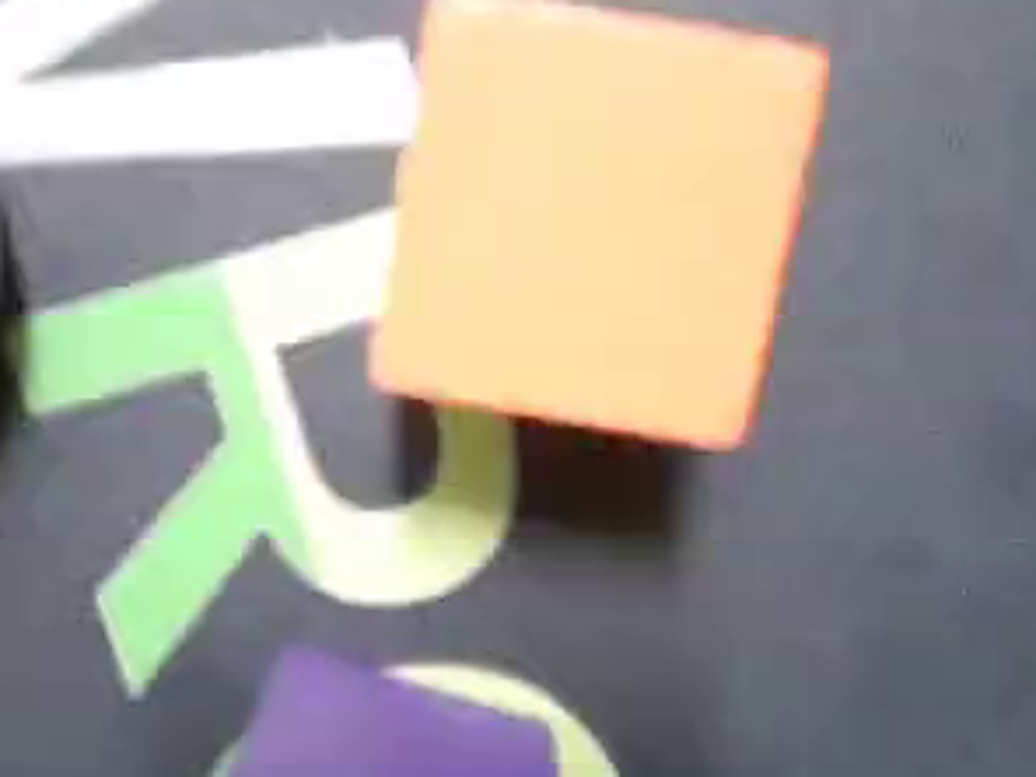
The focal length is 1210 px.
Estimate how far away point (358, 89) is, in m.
0.105
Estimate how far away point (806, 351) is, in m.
0.106
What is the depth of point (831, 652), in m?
0.111
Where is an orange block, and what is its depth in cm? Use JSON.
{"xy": [603, 173], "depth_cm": 7.6}
